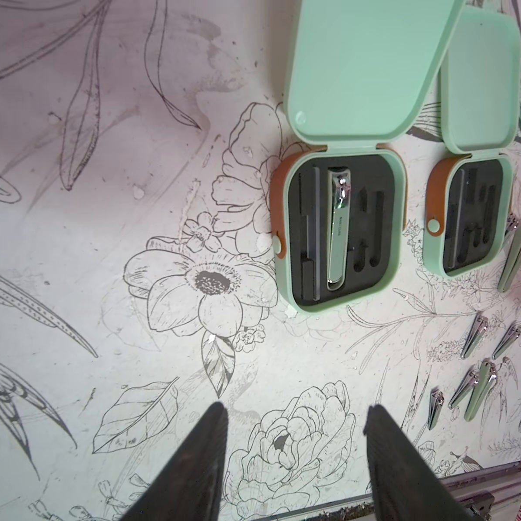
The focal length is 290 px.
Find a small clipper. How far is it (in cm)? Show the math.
Position in the image: (479, 324)
Edges: (465, 358), (484, 316)
Span in the image = √((484 − 465)² + (358 − 316)²) = 46 px
Physical span ≈ 5.5 cm
Depth = focal length × physical span / span in the image = 290 × 5.5 / 46 = 34.7 cm
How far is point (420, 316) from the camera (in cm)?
30.9
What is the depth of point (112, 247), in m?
0.16
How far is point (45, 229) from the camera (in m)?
0.14
